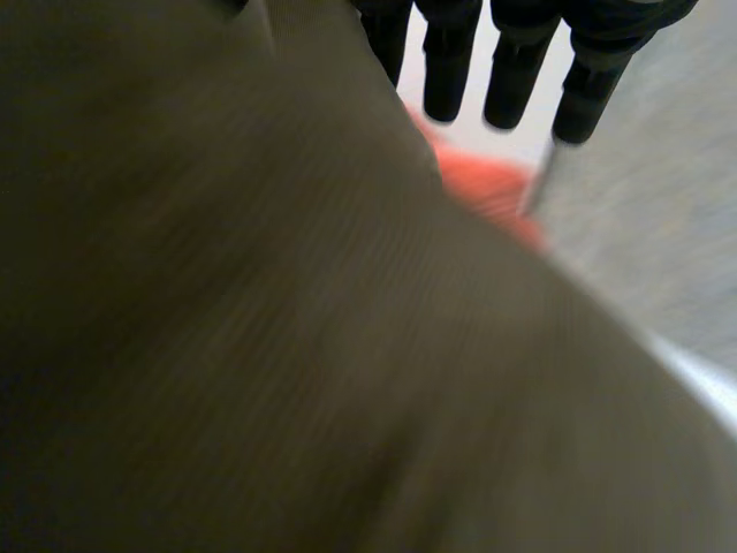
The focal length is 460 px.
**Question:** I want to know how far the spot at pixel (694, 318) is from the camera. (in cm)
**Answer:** 54.5 cm from the camera.

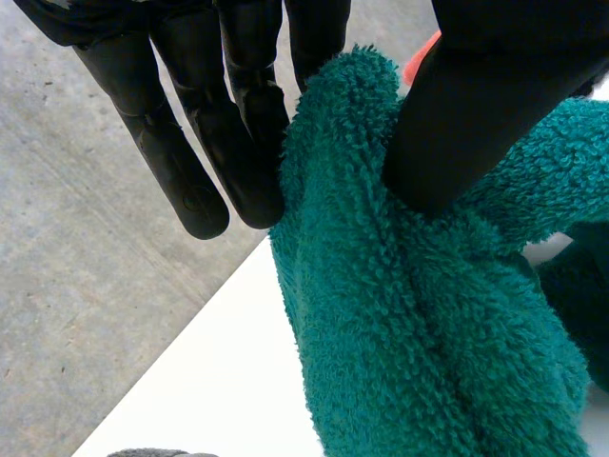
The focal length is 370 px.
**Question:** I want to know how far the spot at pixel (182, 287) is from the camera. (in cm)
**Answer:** 66.2 cm from the camera.

